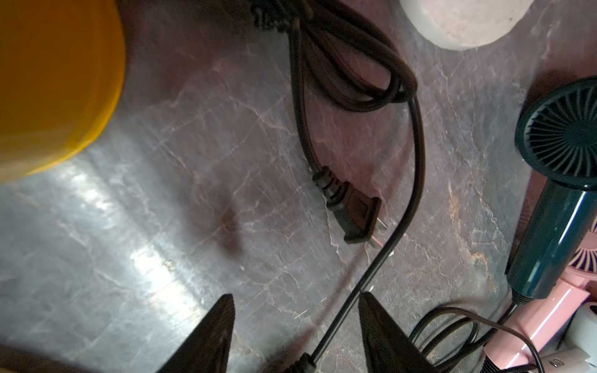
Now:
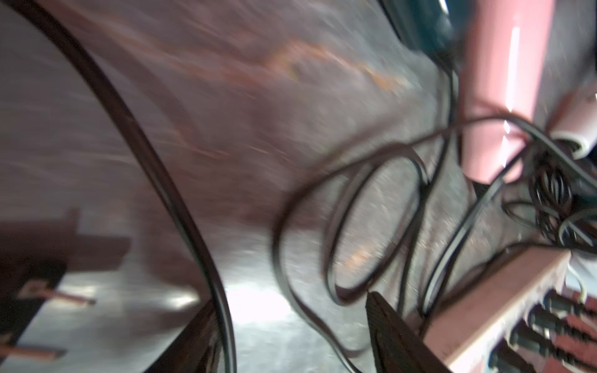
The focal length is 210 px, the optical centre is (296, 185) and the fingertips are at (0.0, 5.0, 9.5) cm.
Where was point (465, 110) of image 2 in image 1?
[506, 322]
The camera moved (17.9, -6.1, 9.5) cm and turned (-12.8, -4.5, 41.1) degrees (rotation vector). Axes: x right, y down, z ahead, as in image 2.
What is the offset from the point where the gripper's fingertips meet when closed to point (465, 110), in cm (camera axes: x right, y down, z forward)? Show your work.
Match in image 1: (506, 322)
Lens distortion: small
Corrected for the turn = (506, 322) rotated by (12.8, 4.5, -41.1) degrees = (559, 97)
Shift in x = 559 - 465 = 94 px
Pixels from centre = 559 - 296 = 263 px
Depth = (focal length * move right - pixels from centre * move ahead) / shift = (210 * 17.9 - 263 * 9.5) / 94 = (3759 - 2498.5) / 94 = 1260.5 / 94 = 13.4 cm
Right of the camera: about 10.8 cm
Down from the camera: about -4.5 cm
Offset = (right, down, depth) - fingertips = (10.8, -4.5, 13.4) - (0.0, 5.0, 9.5) = (10.8, -9.5, 3.9) cm
Would the fingertips close on that exact spot? no
